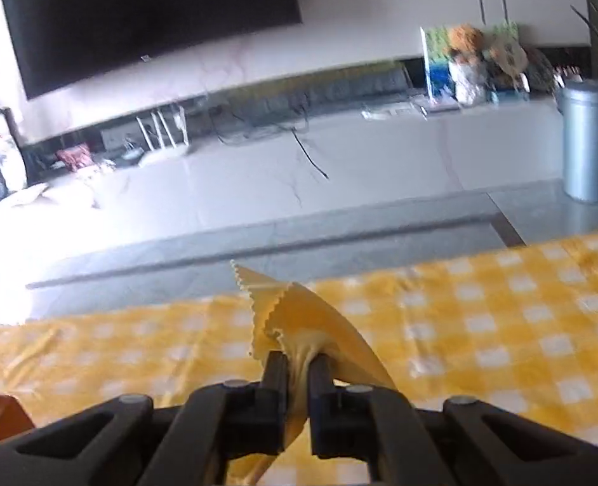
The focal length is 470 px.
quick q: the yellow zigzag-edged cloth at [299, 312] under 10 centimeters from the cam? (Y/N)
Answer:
N.
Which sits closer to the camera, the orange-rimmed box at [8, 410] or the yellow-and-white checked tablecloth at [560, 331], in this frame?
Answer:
The orange-rimmed box.
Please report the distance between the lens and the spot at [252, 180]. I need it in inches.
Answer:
68.3 inches.
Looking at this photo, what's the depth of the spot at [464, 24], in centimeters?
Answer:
165.5 centimeters.
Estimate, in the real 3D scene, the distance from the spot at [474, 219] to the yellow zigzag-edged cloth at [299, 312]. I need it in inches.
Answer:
58.4 inches.
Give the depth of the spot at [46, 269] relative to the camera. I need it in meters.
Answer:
1.886 meters.
